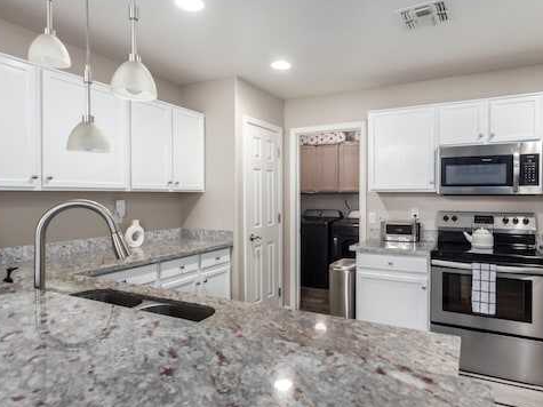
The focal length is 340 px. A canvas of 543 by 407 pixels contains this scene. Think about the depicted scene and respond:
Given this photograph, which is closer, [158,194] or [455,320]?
[455,320]

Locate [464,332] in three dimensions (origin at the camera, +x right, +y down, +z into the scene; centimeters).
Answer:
(149, 99, 253)

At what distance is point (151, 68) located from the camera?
314 cm

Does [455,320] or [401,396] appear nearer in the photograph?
[401,396]

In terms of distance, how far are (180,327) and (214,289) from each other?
7.84ft

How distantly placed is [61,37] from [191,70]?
3.25ft

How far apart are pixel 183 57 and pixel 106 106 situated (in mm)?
735

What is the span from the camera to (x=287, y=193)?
4.07m

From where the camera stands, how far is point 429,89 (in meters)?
3.26

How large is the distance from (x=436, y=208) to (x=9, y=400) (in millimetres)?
3366

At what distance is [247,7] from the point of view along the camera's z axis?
6.84 feet

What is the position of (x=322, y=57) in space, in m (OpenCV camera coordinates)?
(0.44, -1.22, 2.80)

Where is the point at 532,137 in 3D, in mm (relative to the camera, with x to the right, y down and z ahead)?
(2107, -531, 2583)

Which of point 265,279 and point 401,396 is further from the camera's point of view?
point 265,279

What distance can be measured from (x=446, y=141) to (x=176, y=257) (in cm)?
250

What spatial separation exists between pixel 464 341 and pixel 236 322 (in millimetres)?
2221

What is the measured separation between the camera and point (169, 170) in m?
3.15

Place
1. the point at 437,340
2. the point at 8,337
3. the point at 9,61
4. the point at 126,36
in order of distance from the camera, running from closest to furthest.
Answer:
the point at 8,337
the point at 437,340
the point at 9,61
the point at 126,36

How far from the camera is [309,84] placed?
3470 mm

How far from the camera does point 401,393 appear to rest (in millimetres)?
512

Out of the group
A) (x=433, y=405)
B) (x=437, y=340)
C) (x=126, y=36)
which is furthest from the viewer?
(x=126, y=36)

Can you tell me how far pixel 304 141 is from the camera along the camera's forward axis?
5.41m

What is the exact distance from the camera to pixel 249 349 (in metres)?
0.68
